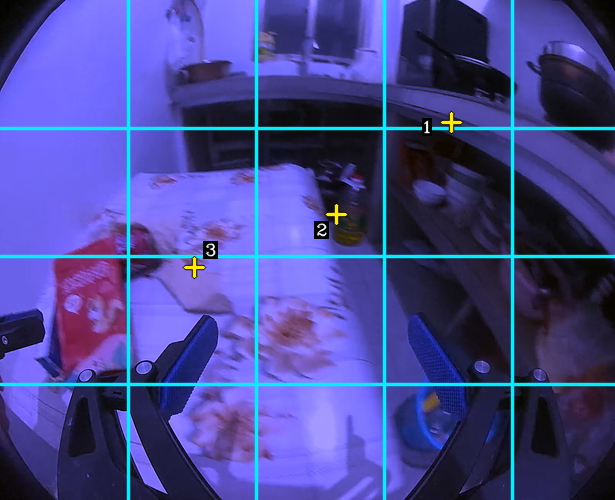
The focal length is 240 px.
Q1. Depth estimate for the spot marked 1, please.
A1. 0.467 m

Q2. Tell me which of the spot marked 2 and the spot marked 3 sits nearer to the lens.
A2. the spot marked 3

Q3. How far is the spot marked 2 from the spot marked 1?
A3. 0.704 m

